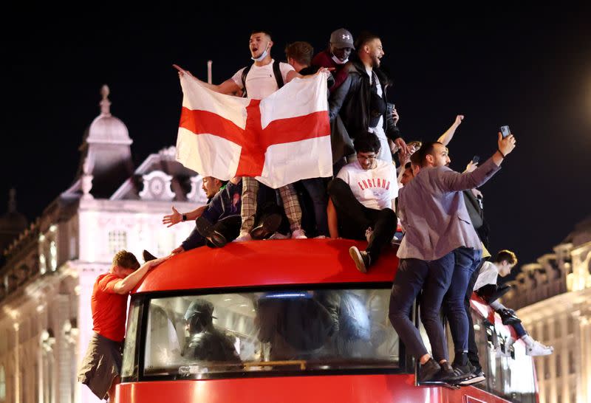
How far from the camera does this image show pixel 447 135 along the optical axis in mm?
18250

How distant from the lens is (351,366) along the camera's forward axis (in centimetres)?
1511

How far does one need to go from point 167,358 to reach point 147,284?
84cm

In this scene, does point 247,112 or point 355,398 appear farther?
point 247,112

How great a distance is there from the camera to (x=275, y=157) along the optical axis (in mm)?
17234

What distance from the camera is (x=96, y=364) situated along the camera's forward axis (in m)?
16.4

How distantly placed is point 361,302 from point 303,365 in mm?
812

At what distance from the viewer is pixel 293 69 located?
17484mm

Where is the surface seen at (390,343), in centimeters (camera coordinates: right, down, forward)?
(86, 129, 1518)

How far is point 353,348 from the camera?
49.9ft

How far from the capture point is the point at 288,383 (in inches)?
592

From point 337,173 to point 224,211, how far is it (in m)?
1.25

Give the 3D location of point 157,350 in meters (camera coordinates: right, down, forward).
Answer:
(-1.29, 1.39, 15.70)

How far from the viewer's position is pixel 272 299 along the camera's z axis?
51.2ft

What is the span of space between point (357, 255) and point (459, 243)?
3.71ft

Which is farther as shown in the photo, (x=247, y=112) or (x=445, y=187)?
(x=247, y=112)

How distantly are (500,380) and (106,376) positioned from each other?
442cm

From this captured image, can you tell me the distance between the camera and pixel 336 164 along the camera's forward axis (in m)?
17.5

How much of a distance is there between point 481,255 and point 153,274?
3.22 meters

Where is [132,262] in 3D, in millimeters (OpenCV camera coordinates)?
(-1664, 623, 17125)
